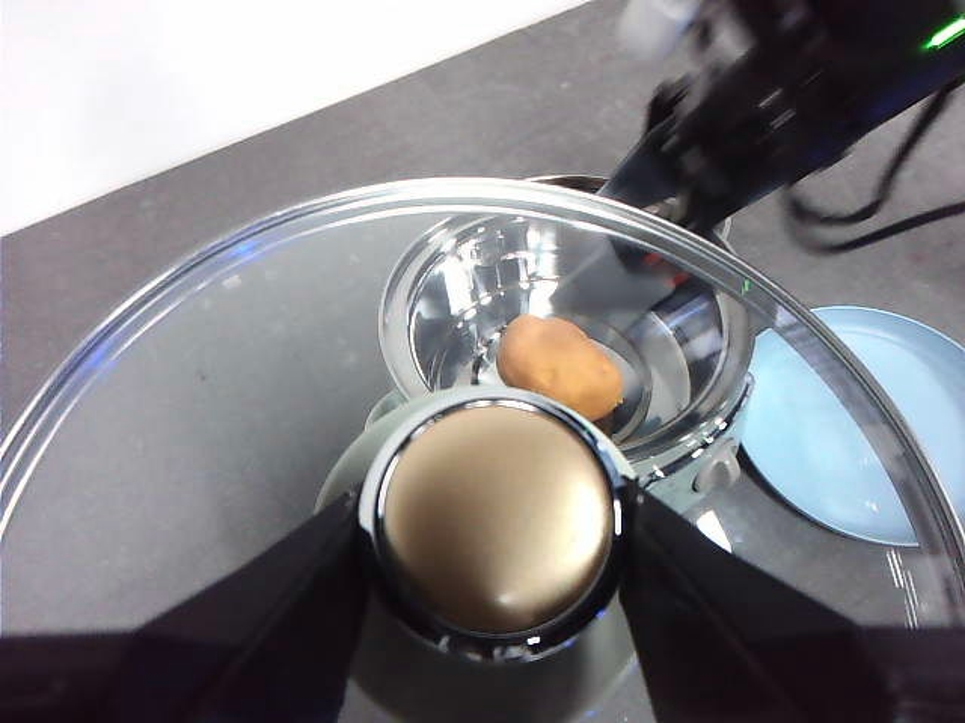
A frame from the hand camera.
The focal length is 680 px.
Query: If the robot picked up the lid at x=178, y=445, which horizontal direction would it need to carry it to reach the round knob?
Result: right
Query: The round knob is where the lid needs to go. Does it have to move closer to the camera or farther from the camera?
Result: closer
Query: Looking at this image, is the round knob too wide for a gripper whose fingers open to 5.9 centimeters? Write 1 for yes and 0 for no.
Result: 0
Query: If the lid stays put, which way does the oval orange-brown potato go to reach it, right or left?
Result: left
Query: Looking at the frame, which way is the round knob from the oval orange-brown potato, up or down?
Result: down
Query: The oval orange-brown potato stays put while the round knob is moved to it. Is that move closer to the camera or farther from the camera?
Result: farther
